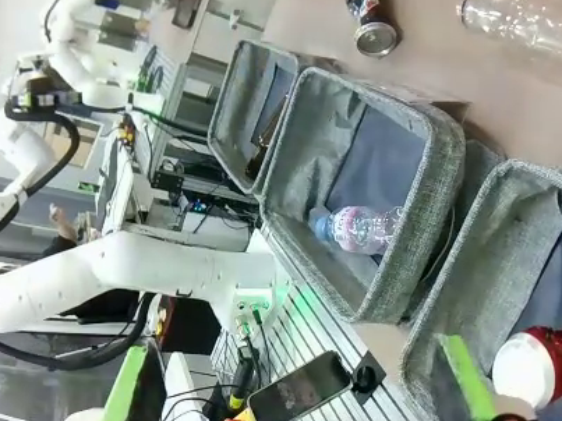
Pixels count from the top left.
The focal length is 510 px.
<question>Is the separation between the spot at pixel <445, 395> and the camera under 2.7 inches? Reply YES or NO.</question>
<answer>NO</answer>
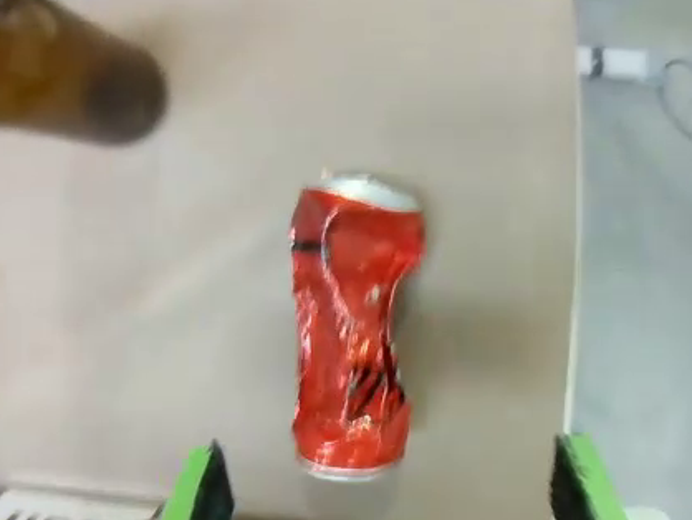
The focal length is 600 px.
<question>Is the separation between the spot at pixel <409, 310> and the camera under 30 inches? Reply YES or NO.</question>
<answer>YES</answer>
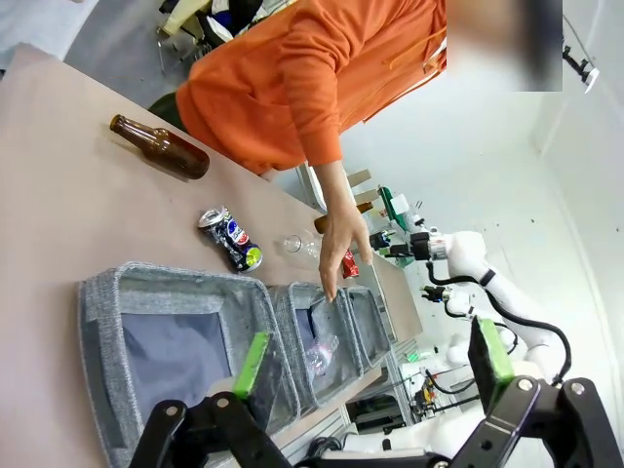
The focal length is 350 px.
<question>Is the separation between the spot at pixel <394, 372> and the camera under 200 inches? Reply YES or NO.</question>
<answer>YES</answer>
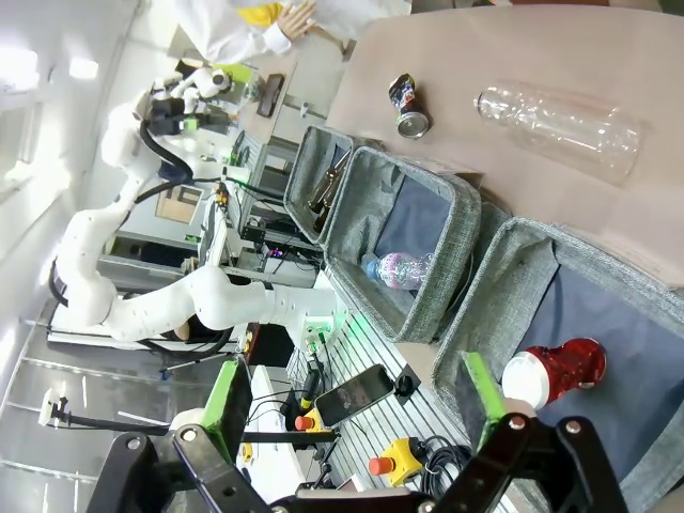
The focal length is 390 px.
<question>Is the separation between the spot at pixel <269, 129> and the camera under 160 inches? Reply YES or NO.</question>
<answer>YES</answer>
